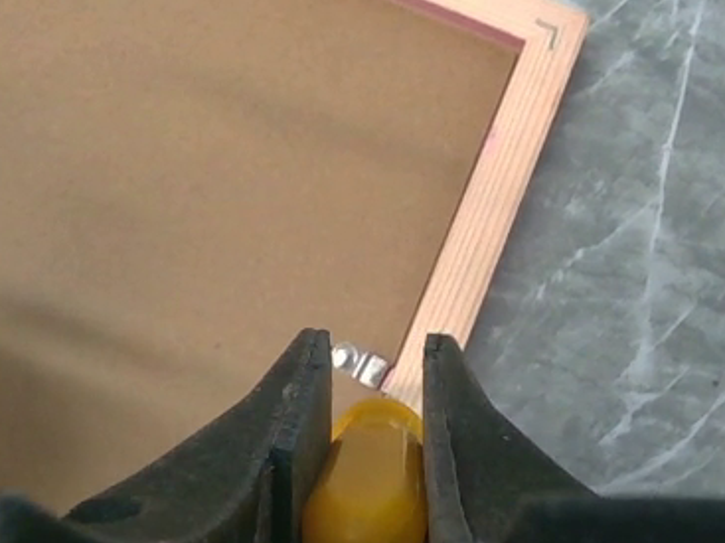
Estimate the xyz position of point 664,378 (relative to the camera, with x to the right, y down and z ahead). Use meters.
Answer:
(0.090, 0.032, 0.251)

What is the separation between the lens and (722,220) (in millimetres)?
258

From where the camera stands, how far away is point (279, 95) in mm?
255

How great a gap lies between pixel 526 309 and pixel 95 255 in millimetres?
126

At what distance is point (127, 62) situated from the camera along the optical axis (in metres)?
0.257

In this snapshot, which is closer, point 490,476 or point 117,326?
point 490,476

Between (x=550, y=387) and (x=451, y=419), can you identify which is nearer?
(x=451, y=419)

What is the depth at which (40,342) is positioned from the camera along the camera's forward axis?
0.803ft

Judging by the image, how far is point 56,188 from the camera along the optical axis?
25.1 centimetres

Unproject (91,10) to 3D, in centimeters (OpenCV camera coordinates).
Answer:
(-8.1, -7.8, 25.9)

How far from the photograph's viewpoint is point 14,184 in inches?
9.90

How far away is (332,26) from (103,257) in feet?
0.314

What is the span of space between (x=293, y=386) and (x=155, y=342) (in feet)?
0.452

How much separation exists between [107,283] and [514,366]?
11.9 centimetres

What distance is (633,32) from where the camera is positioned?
0.267 metres

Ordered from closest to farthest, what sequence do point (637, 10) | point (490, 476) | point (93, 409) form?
1. point (490, 476)
2. point (93, 409)
3. point (637, 10)

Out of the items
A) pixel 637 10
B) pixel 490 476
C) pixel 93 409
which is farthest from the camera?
pixel 637 10

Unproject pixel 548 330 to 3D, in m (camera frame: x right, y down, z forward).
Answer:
(0.055, 0.018, 0.253)

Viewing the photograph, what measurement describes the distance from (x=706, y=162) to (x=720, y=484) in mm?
97

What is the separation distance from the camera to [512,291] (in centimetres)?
25.5

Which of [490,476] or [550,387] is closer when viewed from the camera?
[490,476]

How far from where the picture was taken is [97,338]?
9.64 inches

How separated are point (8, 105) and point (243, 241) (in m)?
0.080
